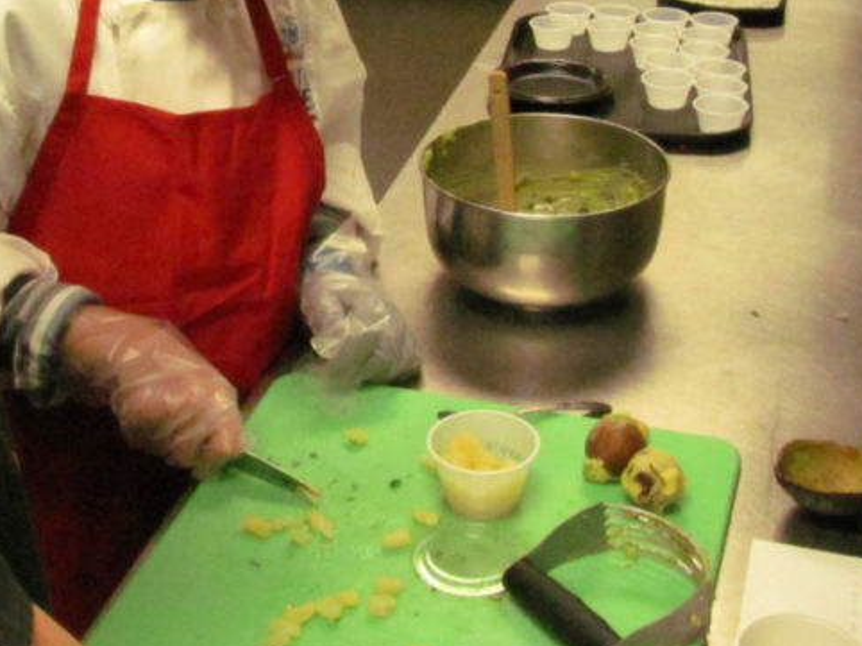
Any idea how wide the stainless steel bowl at (x=542, y=237) is? Answer in m. Digits only.
0.21
What's the grasp width for the clear plastic glove at (x=156, y=387)? Answer in m. Digits only.
0.10
the black serving tray at (x=635, y=95) vs the wooden bowl at (x=836, y=476), which is further away
black serving tray
How far off is the wooden spoon at (x=501, y=140) from whoever took this picture? Answer in m. Digits only.
2.04
How far does the camera sit from the clear plastic glove at (x=156, y=387)? Answer in m. Digits only.
1.90
